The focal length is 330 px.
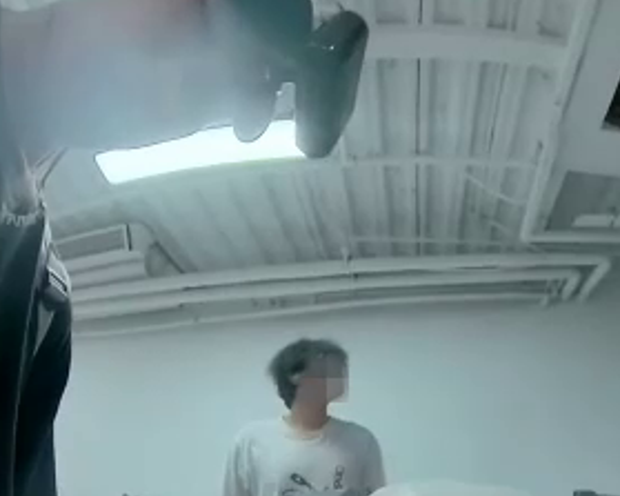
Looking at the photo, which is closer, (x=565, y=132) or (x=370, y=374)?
(x=565, y=132)

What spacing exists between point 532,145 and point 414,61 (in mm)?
800

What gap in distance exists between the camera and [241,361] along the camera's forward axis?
2.50 m

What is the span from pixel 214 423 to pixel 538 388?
2.21 meters

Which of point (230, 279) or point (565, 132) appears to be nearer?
point (565, 132)

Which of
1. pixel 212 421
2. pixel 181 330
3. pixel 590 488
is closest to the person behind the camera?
pixel 590 488

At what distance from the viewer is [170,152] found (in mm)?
1760

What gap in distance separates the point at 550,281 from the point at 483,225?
0.65 meters

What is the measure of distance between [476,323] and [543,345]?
50.6 cm

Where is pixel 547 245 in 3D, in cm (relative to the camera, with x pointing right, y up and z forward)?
(152.5, 8.5, 186.4)

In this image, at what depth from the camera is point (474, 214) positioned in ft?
6.82

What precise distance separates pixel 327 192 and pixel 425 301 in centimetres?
101.3

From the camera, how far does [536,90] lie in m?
1.42

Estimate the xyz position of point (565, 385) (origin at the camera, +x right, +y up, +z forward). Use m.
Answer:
(1.563, -0.845, 1.566)

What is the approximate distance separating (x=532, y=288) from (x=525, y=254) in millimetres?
401

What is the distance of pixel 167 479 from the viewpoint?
2093 mm

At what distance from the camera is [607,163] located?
1314 millimetres

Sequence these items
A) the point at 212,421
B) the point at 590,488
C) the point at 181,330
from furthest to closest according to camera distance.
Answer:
1. the point at 181,330
2. the point at 212,421
3. the point at 590,488

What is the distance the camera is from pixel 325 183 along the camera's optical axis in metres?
2.12

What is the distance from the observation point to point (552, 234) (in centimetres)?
166.9

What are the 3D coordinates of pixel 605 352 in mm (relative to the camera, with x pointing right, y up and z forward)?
(1963, -652, 1598)

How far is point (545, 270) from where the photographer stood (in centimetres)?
184.6

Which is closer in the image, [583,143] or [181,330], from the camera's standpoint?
[583,143]
